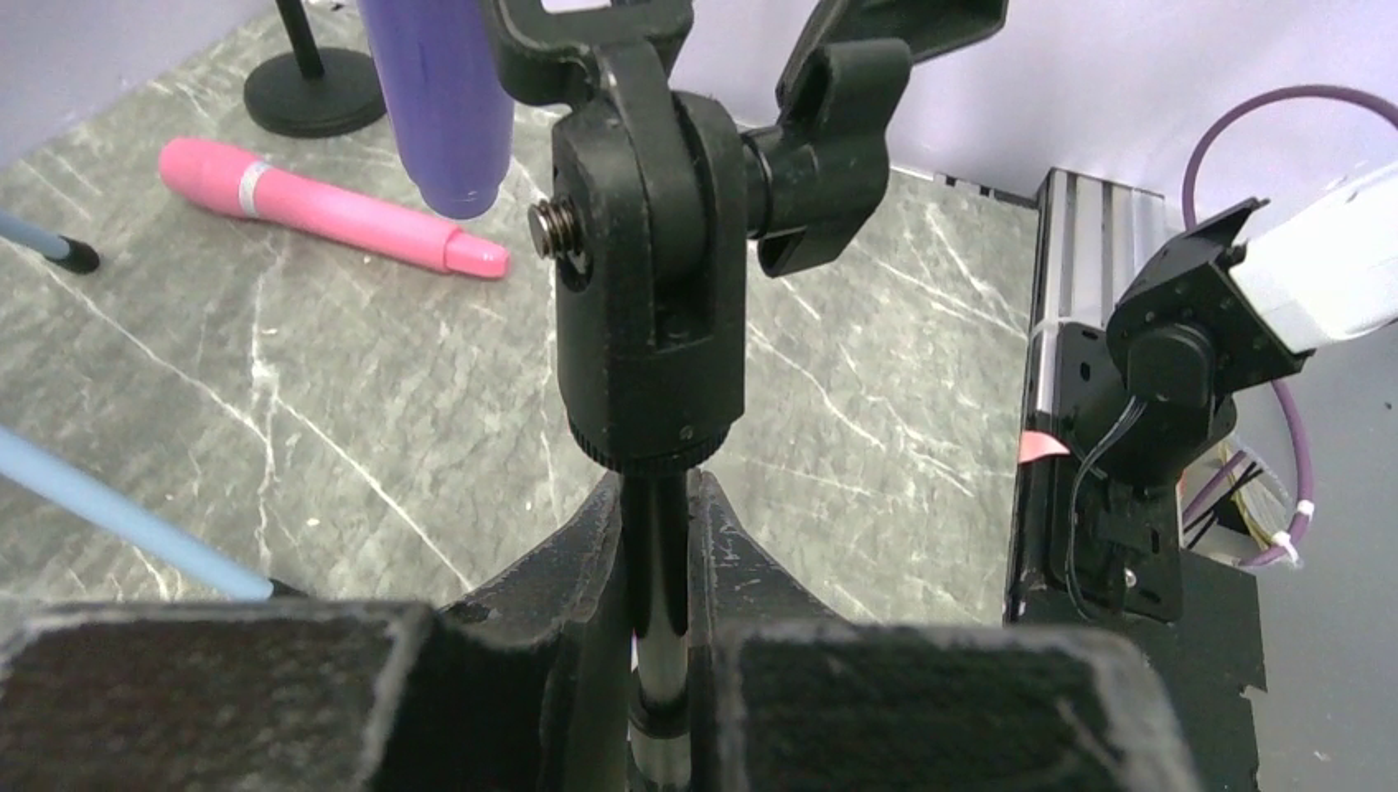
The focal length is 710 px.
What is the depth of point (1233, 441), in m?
0.44
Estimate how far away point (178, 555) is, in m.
0.28
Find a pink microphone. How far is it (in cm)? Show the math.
Position in the image: (216, 174)
Edge pixels: (161, 158), (505, 272)
Size in pixels = sqrt((505 - 161)^2 + (272 - 158)^2) = 362 px
Real size: about 23.6 cm
Depth = focal length * real size / size in pixels = 710 * 23.6 / 362 = 46.3 cm
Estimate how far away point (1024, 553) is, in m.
0.38
